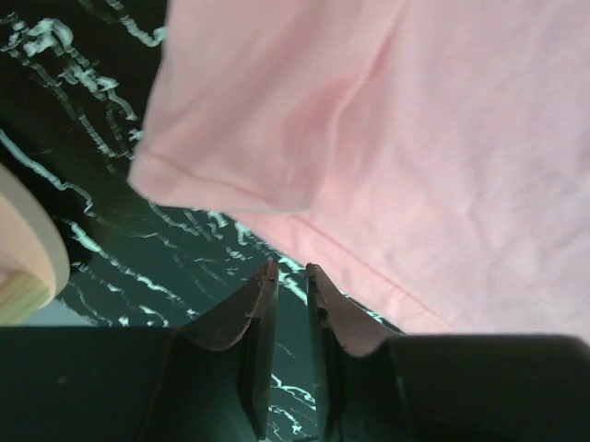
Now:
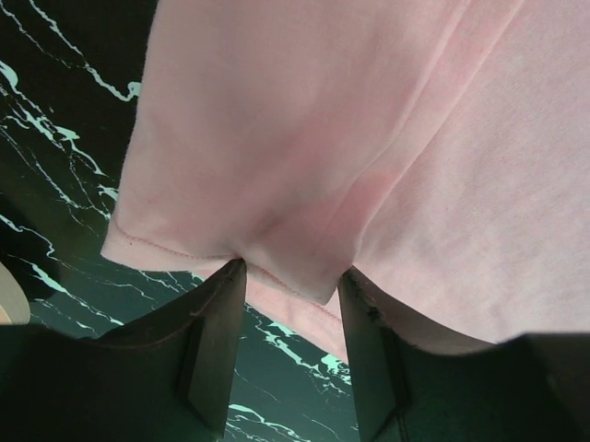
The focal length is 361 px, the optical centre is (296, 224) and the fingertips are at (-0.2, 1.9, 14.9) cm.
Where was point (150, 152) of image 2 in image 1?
[173, 78]
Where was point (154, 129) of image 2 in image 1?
[176, 58]
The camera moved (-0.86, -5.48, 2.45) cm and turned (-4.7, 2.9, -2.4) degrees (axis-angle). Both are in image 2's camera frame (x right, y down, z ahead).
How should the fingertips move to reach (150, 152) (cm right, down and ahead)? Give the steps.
In image 1: (173, 78)
Lens distortion: small
Without the rotation = (173, 78) rotated by (4.7, -2.9, 2.4) degrees = (154, 33)
Disparity in y = 33 - 152 = -119 px
Pixels from centre = 33 - 224 = -191 px
Depth = (focal length * move down - pixels from centre * move ahead) / disparity = (361 * (-5.48) - (-191) * 2.45) / (-119) = (-1978.28 - (-467.95)) / (-119) = -1510.33 / (-119) = 12.7 cm
Right of the camera = (x - centre x) * depth / focal length = (150 - 296) * 12.7 / 361 = -5.1 cm
Down from the camera = (y - centre y) * depth / focal length = (152 - 224) * 12.7 / 361 = -2.5 cm
From the fingertips = (right, down, depth) - fingertips = (-5.1, -2.5, 12.7) - (-0.2, 1.9, 14.9) = (-4.9, -4.4, -2.2) cm
Would the fingertips close on that exact spot? no
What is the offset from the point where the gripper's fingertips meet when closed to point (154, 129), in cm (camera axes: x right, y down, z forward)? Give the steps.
In image 1: (176, 58)
Lens distortion: small
Without the rotation = (176, 58) rotated by (4.7, -2.9, 2.4) degrees = (158, 11)
Disparity in y = 11 - 129 = -118 px
Pixels from centre = 11 - 224 = -213 px
Depth = (focal length * move down - pixels from centre * move ahead) / disparity = (361 * (-5.48) - (-213) * 2.45) / (-118) = (-1978.28 - (-521.85)) / (-118) = -1456.43 / (-118) = 12.3 cm
Right of the camera = (x - centre x) * depth / focal length = (154 - 296) * 12.3 / 361 = -4.8 cm
Down from the camera = (y - centre y) * depth / focal length = (129 - 224) * 12.3 / 361 = -3.2 cm
From the fingertips = (right, down, depth) - fingertips = (-4.8, -3.2, 12.3) - (-0.2, 1.9, 14.9) = (-4.6, -5.1, -2.6) cm
Would the fingertips close on that exact spot? no
